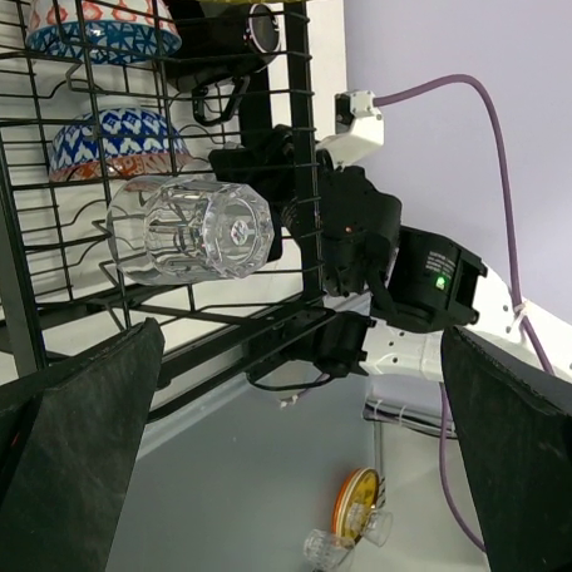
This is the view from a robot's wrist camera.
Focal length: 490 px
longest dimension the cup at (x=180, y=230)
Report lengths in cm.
8.8 centimeters
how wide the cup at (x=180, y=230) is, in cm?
5.4 centimeters
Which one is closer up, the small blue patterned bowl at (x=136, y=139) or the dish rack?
The dish rack
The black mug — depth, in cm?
45.4 centimeters
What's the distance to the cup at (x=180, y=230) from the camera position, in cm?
24.3 centimeters
